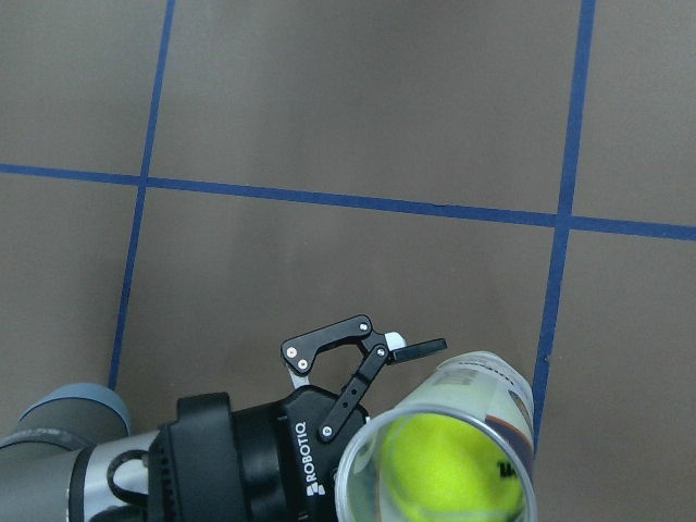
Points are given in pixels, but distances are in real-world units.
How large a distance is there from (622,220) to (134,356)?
453 millimetres

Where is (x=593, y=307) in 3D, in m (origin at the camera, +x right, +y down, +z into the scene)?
(0.176, 0.035, 0.360)

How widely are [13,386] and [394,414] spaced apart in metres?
0.536

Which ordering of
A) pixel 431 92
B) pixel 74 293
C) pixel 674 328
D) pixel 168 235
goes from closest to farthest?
pixel 674 328, pixel 431 92, pixel 168 235, pixel 74 293

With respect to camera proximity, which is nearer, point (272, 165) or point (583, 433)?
point (583, 433)

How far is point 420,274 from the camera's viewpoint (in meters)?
0.406

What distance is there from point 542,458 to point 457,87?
29.1 cm

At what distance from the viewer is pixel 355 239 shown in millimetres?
427

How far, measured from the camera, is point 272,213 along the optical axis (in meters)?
0.457

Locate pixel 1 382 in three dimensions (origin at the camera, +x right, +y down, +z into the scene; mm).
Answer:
(-394, 140, 568)

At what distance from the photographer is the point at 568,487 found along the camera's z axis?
0.358 meters

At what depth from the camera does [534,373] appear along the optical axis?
0.371 m

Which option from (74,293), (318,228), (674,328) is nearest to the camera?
(674,328)

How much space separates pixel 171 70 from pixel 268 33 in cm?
11.3

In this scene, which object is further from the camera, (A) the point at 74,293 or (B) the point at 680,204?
(A) the point at 74,293

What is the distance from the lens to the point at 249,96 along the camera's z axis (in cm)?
47.4

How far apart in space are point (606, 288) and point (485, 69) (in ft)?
0.629

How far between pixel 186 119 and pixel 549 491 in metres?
0.455

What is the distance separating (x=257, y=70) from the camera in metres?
0.473

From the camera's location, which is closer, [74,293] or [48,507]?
[48,507]

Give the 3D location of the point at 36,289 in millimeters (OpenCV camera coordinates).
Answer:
(-347, 34, 557)

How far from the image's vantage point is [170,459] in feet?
0.708

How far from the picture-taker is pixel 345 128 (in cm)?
43.7
